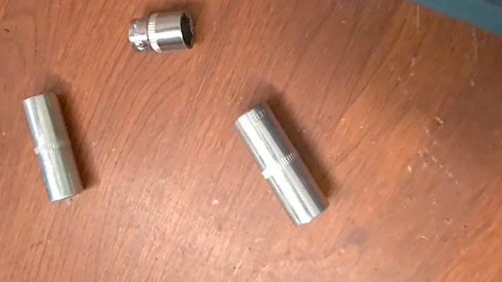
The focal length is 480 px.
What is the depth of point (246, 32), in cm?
19.9
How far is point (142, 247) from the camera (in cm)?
22.7
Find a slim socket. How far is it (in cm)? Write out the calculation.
Location: (48, 130)
Opposite edges: (37, 95), (68, 198)
Size in pixels = √((68 − 37)² + (198 − 95)²) = 108 px
True size ≈ 4.7 cm
Depth = focal length × true size / size in pixels = 480 × 4.7 / 108 = 20.9 cm
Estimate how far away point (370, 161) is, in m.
0.189
